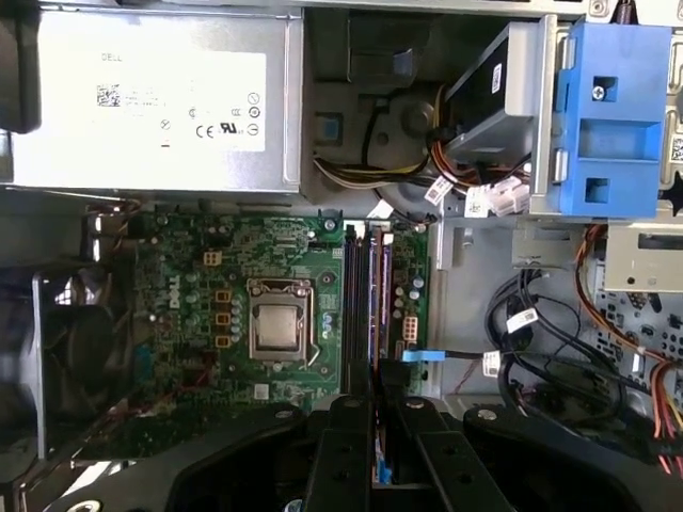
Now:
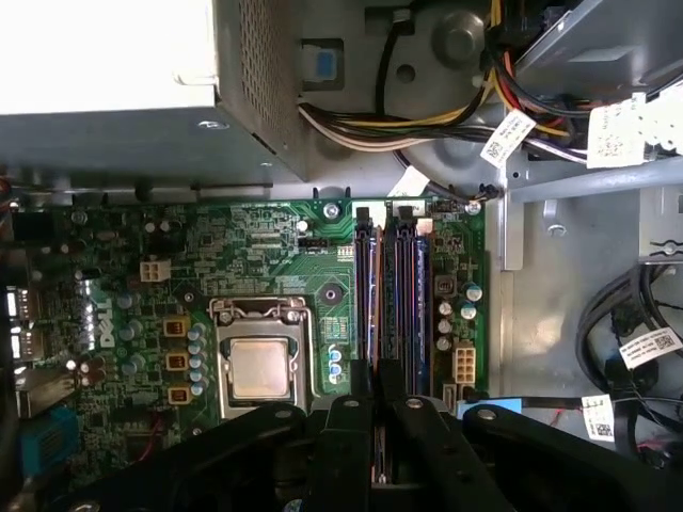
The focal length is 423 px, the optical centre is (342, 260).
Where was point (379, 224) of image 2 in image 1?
[360, 235]
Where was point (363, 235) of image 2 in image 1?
[350, 242]
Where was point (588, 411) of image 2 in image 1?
[486, 360]
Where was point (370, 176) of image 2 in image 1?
[355, 202]
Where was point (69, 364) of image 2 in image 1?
[151, 317]
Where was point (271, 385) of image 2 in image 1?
[284, 337]
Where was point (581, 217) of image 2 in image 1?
[490, 238]
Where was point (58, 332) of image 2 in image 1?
[141, 296]
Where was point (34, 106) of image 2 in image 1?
[225, 188]
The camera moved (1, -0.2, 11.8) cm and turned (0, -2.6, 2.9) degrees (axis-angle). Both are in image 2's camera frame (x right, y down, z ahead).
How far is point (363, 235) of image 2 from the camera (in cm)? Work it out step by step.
Same point in image 1: (350, 242)
Lens distortion: small
Corrected for the turn = (350, 242) rotated by (0, 2.6, -2.9) degrees = (368, 241)
Parallax in y = 241 - 235 = 6 px, too small to triangulate
Depth by eye ≈ 19.8 cm
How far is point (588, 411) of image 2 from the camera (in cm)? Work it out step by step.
Same point in image 1: (486, 360)
Lens distortion: small
Corrected for the turn = (486, 360) rotated by (0, 2.6, -2.9) degrees = (513, 354)
Parallax in x = 513 - 588 = -75 px
Pixels from centre = 513 - 342 = 171 px
Depth = (focal length · move right - pixels from centre · move ahead) / parallax = (423 · 1 - 171 · 11.8) / (-75) = (423 - 2017.8) / (-75) = -1594.8 / (-75) = 21.3 cm
